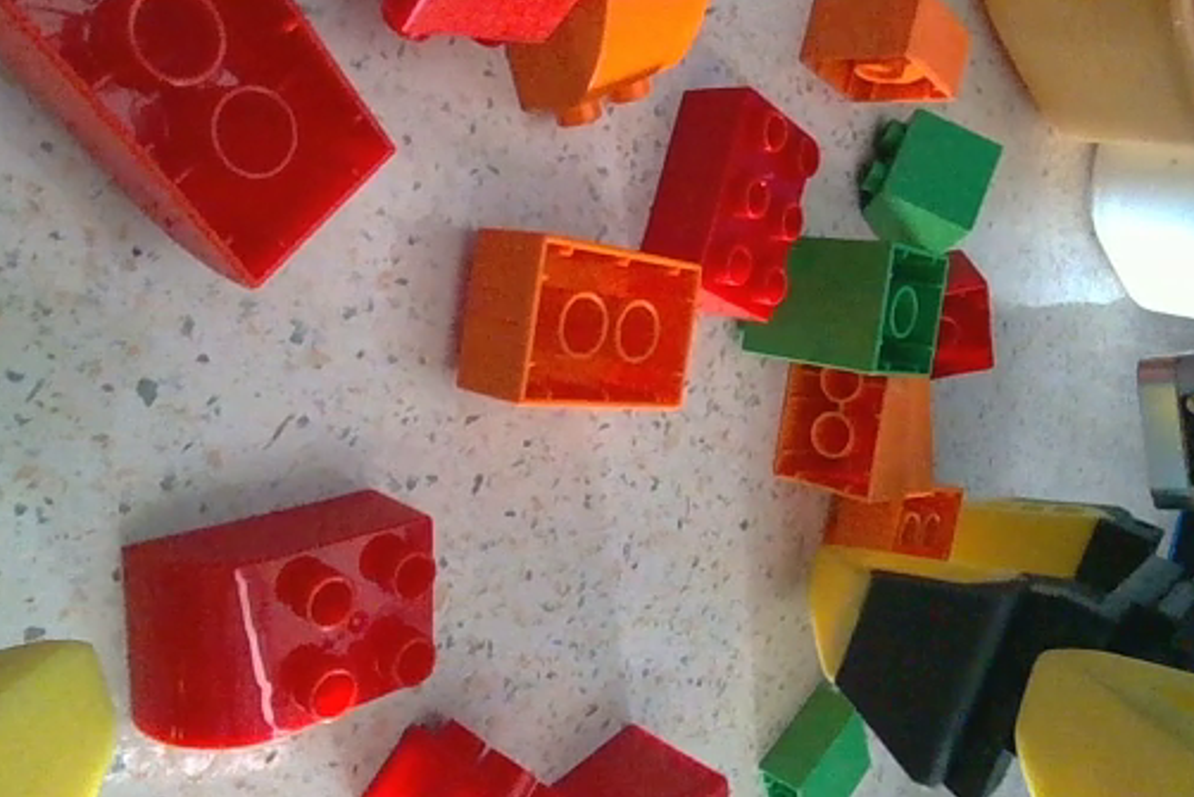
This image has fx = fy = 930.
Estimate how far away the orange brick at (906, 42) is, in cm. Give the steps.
Actual span ≈ 4.3 cm
Opposite edges: (805, 42), (966, 42)
Span in the image = 966 - 805 = 161 px
Distance = focal length × actual span / span in the image = 930 × 4.3 / 161 = 24.8 cm
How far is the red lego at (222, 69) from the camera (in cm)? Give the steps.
Actual span ≈ 3.4 cm
Opposite edges: (96, 156), (300, 16)
Span in the image = √((300 - 96)² + (156 - 16)²) = 247 px
Distance = focal length × actual span / span in the image = 930 × 3.4 / 247 = 12.8 cm
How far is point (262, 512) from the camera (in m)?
0.163
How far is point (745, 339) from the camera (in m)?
0.244
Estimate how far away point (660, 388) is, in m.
0.197
